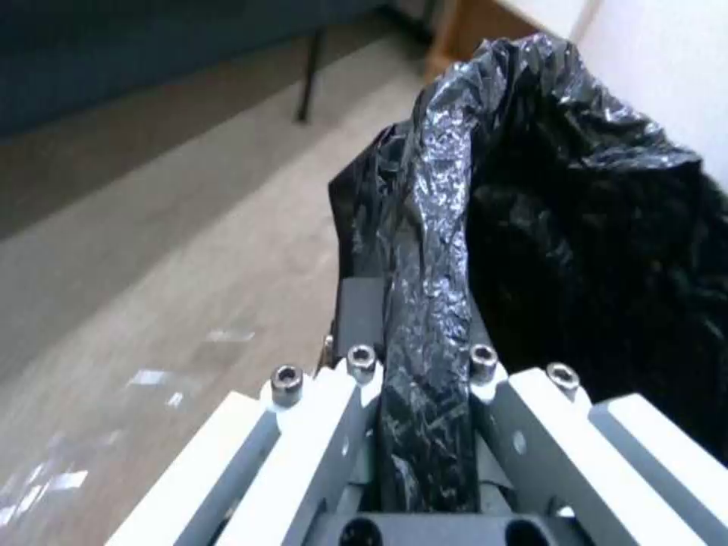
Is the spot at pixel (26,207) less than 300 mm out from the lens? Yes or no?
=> No.
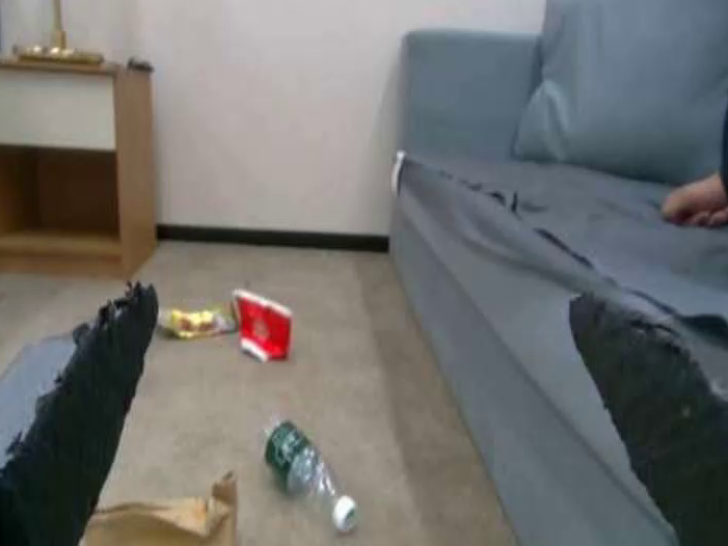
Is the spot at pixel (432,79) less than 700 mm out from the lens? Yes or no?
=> No.
